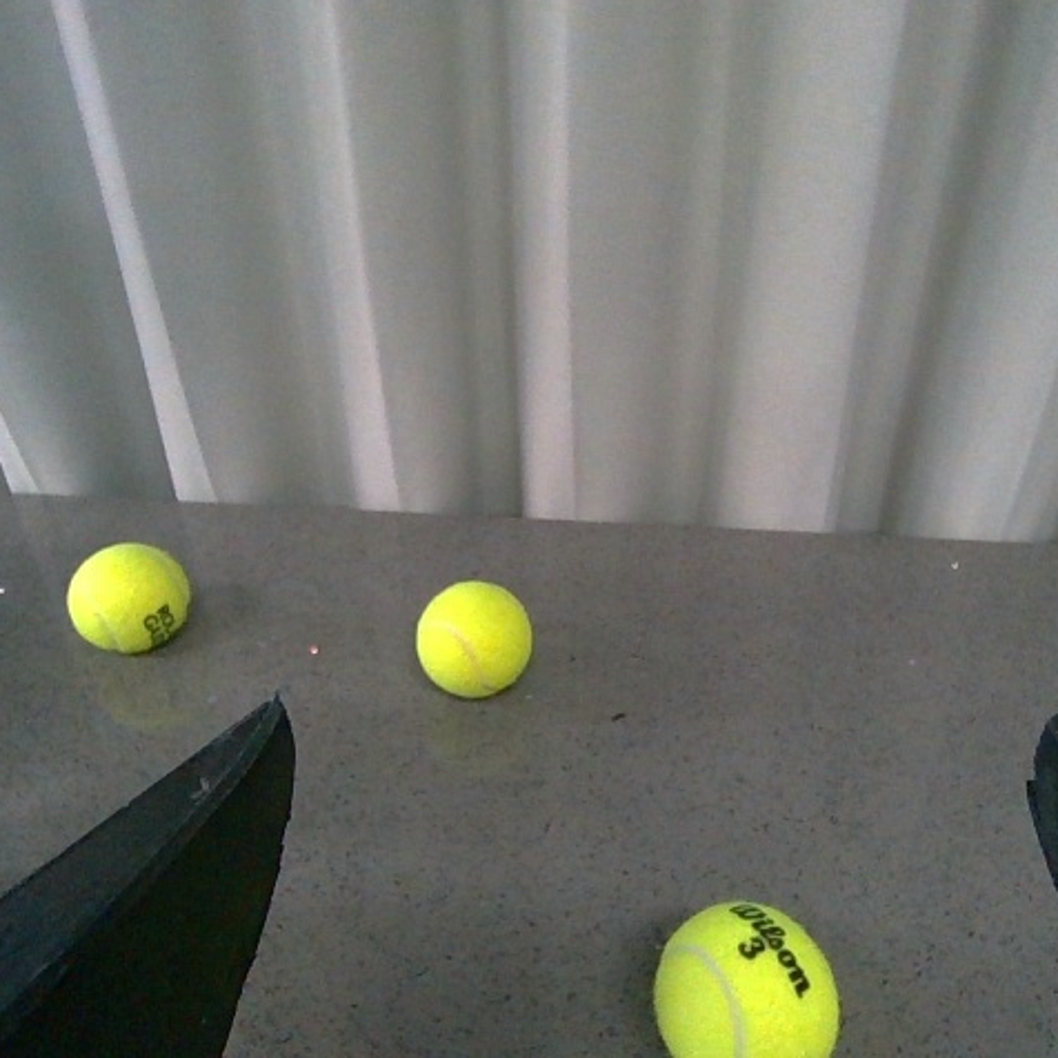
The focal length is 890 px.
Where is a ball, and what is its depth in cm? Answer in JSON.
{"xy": [747, 985], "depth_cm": 30.0}
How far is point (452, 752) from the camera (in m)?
0.48
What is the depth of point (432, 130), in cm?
58.6
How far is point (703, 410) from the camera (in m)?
0.69
